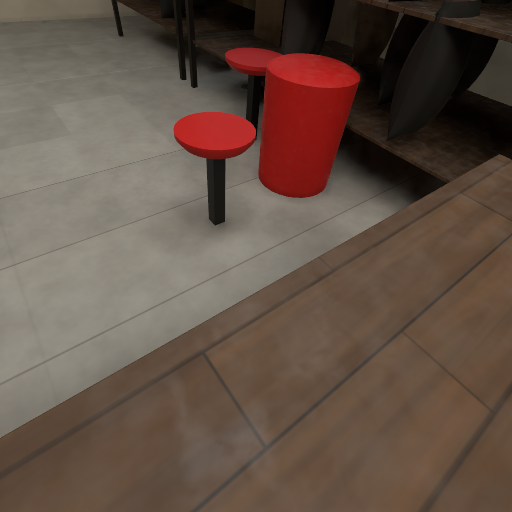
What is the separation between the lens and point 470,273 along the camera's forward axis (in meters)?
0.357

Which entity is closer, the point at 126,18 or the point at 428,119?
the point at 428,119

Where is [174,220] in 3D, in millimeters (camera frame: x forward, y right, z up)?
(1526, -403, 176)

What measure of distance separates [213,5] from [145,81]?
60.38 inches

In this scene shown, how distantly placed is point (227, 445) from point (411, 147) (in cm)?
163.2

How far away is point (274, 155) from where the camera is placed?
159.8 centimetres

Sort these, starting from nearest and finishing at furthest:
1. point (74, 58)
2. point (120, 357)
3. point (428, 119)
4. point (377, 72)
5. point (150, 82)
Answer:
point (120, 357), point (428, 119), point (377, 72), point (150, 82), point (74, 58)

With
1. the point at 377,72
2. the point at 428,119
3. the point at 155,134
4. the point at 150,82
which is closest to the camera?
the point at 428,119

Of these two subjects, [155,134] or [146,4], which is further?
[146,4]

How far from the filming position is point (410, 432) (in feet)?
0.777

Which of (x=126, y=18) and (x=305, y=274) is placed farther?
(x=126, y=18)

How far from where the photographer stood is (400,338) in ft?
0.957

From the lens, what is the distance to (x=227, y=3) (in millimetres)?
3572

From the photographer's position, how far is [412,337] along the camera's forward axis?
29.3 centimetres

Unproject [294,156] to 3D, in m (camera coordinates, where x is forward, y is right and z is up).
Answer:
(1.546, 0.193, 0.498)

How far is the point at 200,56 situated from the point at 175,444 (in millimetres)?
3854

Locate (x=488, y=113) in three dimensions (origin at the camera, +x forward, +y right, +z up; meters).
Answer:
(1.883, 1.419, 0.870)

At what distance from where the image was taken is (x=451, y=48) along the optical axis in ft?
3.845

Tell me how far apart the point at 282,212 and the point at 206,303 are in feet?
2.231

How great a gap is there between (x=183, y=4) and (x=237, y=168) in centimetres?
194.6

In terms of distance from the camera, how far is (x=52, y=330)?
109.0 centimetres

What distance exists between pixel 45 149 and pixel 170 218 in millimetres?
1011

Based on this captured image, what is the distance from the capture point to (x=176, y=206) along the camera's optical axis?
159.9 cm
